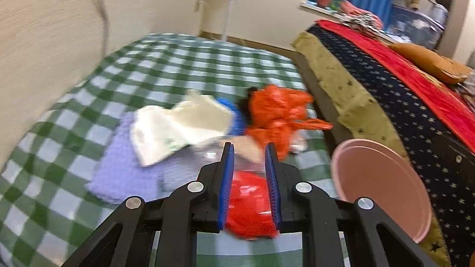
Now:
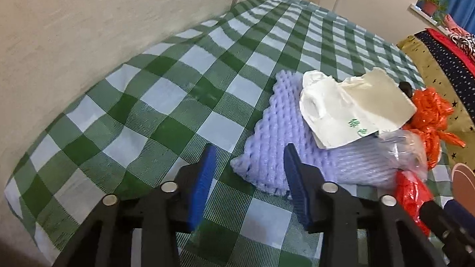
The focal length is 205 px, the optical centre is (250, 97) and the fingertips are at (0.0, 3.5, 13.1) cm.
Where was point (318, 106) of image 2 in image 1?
[143, 135]
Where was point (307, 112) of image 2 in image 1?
[135, 141]
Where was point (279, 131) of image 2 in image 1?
[114, 159]
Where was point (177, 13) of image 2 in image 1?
[55, 84]
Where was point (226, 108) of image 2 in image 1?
[86, 151]
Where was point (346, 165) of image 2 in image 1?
[171, 175]
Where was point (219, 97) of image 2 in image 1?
[82, 144]
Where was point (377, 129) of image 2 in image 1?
[189, 143]
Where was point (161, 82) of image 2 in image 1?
[47, 141]
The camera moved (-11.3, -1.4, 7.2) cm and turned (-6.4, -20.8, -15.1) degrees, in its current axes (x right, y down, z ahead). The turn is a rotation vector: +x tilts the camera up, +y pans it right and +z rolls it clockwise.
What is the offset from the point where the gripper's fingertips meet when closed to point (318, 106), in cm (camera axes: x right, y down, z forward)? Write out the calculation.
In image 1: (143, 135)
Lens distortion: too large to triangulate
Estimated depth ≈ 19.3 cm
Right of the camera ≈ 6.7 cm
Down from the camera ≈ 0.8 cm
Offset = (right, down, depth) − fingertips = (6.7, 0.8, 19.3) − (0.0, 3.5, 13.1) = (6.7, -2.7, 6.2) cm
Between the fingers? no
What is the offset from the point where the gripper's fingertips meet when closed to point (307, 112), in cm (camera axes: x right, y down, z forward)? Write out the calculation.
In image 1: (135, 141)
Lens distortion: too large to triangulate
Estimated depth ≈ 19.1 cm
Right of the camera ≈ 5.5 cm
Down from the camera ≈ 1.4 cm
Offset = (right, down, depth) − fingertips = (5.5, 1.4, 19.1) − (0.0, 3.5, 13.1) = (5.5, -2.1, 6.0) cm
Between the fingers? no
